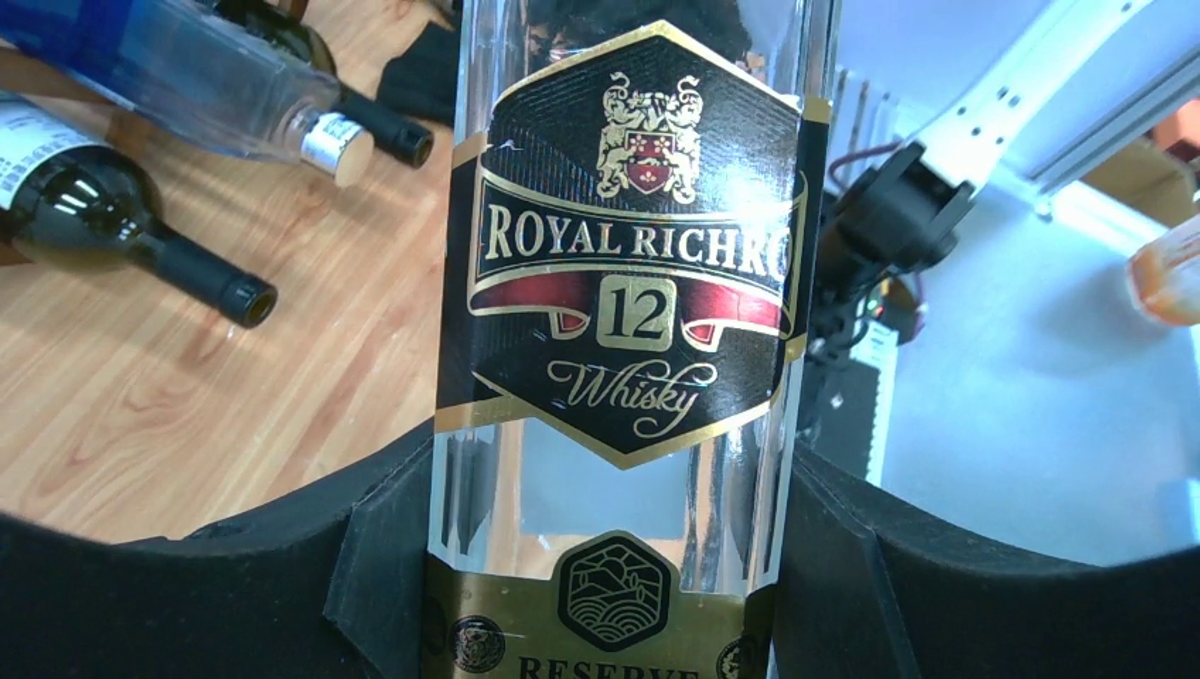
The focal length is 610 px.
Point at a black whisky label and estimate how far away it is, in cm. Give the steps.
Pixel: (627, 297)
Edge pixels: (449, 232), (803, 256)
Size in pixels = sqrt((803 - 449)**2 + (256 - 232)**2) = 355 px
True size ~ 5.8 cm
Distance = focal length * true size / size in pixels = 610 * 5.8 / 355 = 10.0 cm
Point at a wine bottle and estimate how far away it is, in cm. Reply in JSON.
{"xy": [156, 53], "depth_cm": 29.6}
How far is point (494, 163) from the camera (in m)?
0.096
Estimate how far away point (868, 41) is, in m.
0.701
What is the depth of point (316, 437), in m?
0.398
